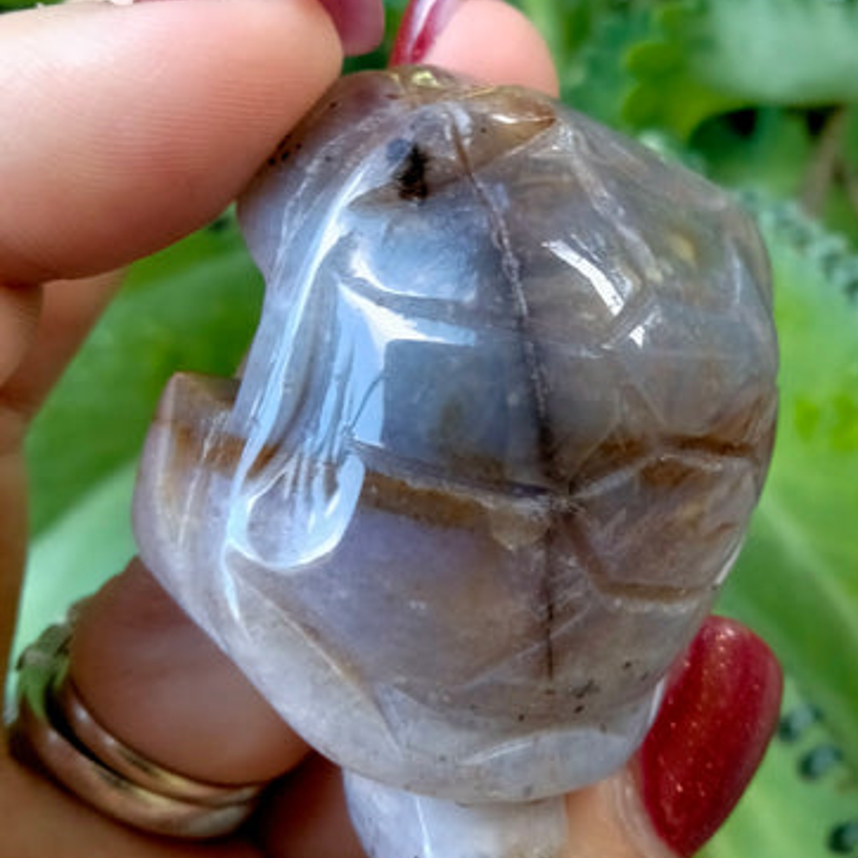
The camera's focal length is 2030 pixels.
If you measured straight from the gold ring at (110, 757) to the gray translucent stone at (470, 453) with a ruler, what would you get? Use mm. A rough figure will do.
54 mm.

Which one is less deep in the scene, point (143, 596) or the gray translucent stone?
The gray translucent stone.

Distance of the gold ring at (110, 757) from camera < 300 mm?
Yes.

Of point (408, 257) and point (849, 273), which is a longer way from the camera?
Point (849, 273).

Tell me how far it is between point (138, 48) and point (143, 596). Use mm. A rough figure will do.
47 mm.

